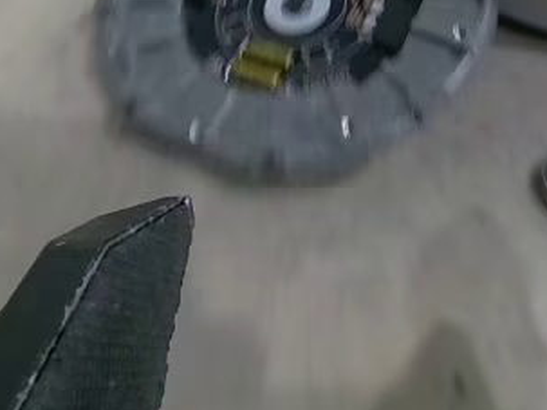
I'd like to know which is nearer the camera: the spot at pixel (289, 340) or the spot at pixel (26, 74).
spot at pixel (289, 340)
Please tell me the depth of the lid near (296, 31) as seen from the camera. (in inches)
6.4
What's the depth of the spot at pixel (520, 203) in this frame in inches?
5.9
Can you tell me whether the spot at pixel (475, 401) or the spot at pixel (417, 224) is closer to the camera?
spot at pixel (475, 401)
camera to the spot at pixel (311, 114) distance pls
(in inches)
5.8
Guess how far the spot at pixel (96, 33) is from the lens. (in inches)
7.1
Length of the straight line joining the spot at pixel (417, 224) and the lid near (296, 31) in inches?
2.1
